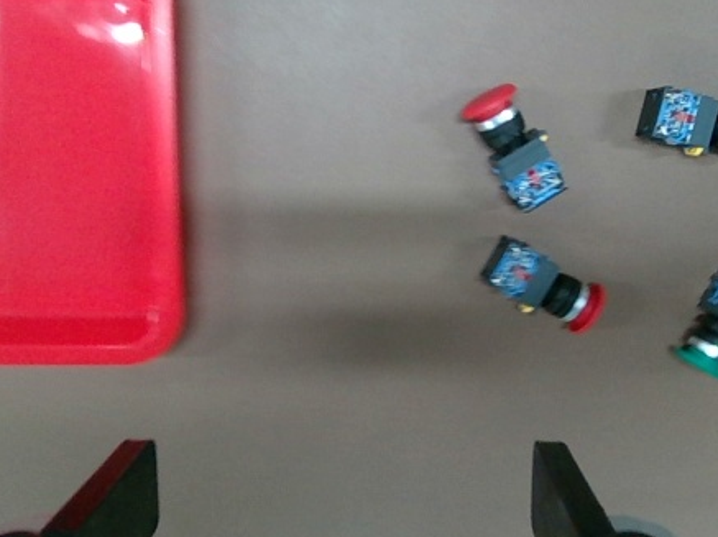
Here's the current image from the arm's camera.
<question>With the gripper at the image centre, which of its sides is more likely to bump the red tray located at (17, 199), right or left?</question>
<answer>Left.</answer>
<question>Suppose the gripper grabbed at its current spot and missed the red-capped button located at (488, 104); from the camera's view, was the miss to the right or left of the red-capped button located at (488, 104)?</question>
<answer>Left.</answer>
